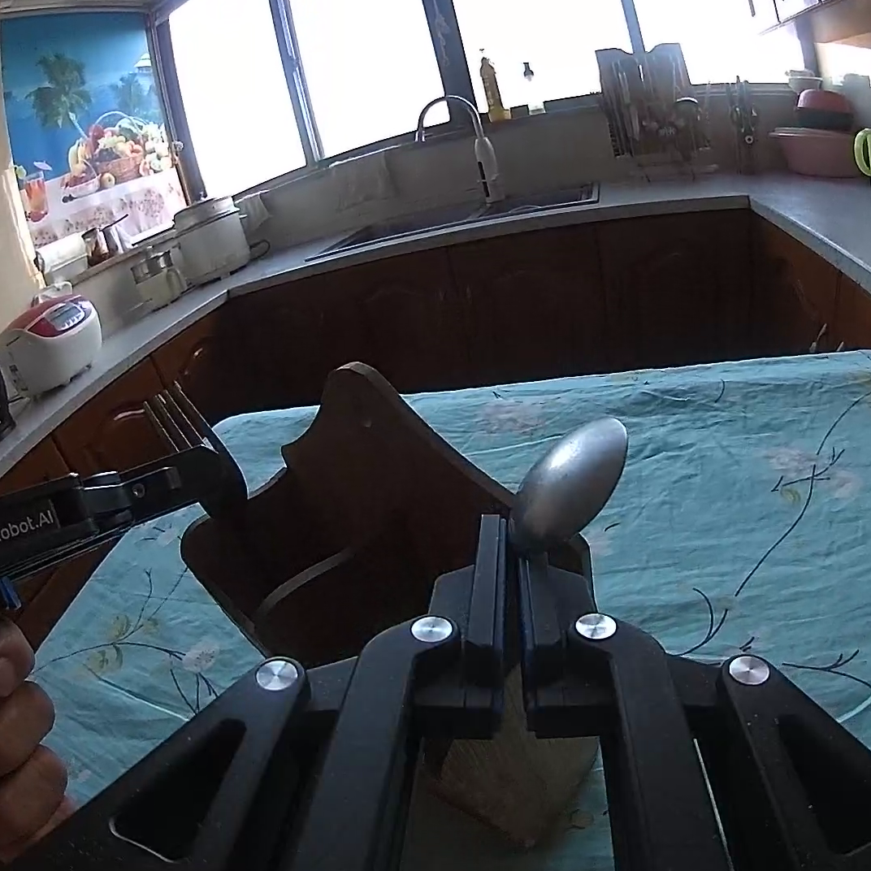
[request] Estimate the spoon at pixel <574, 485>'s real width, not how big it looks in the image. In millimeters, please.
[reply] 17
